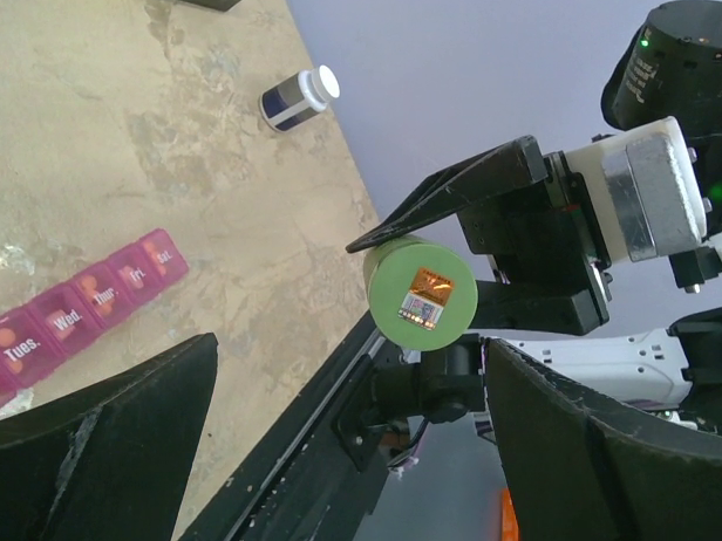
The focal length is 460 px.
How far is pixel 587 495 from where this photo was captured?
0.244 feet

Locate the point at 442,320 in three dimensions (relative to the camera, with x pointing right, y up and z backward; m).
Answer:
(0.037, -0.023, -0.206)

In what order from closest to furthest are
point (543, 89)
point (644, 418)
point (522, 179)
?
point (644, 418), point (522, 179), point (543, 89)

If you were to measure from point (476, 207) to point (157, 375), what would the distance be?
8.49 inches

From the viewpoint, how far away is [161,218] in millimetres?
378

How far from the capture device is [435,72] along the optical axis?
2.238 feet

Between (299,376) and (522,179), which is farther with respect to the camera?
(299,376)

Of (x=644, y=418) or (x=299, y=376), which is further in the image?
(x=299, y=376)

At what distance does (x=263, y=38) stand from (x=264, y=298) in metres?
0.355

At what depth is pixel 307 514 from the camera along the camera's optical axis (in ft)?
1.377

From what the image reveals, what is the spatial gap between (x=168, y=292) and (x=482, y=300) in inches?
9.72

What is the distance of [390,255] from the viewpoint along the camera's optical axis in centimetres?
20.3

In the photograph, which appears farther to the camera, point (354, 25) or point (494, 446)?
point (494, 446)

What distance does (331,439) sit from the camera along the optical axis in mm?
480

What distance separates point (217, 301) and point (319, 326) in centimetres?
14.9

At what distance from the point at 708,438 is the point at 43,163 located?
14.63 inches

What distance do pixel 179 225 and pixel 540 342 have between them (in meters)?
0.377

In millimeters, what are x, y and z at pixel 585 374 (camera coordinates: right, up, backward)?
(223, -103, -445)

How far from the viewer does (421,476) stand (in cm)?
61.5

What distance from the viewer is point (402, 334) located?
0.207 metres

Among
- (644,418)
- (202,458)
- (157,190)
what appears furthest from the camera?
(157,190)

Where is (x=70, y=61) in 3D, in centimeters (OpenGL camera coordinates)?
(-21.9, 15.8, -34.7)

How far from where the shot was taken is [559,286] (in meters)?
0.233
